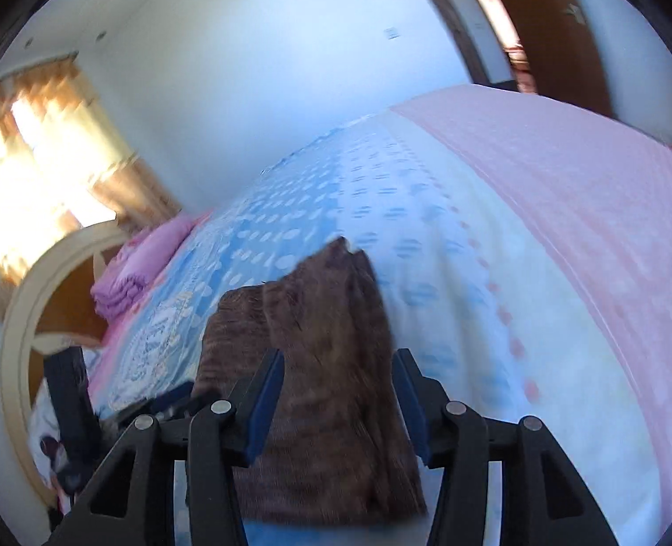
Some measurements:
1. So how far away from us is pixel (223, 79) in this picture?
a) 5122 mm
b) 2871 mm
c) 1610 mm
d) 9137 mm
c) 1610 mm
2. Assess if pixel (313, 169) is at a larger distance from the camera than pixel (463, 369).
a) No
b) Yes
b) Yes
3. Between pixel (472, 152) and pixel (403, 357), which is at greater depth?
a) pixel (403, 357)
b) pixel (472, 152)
b) pixel (472, 152)
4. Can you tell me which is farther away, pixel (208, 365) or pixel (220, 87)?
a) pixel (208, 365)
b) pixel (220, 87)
b) pixel (220, 87)
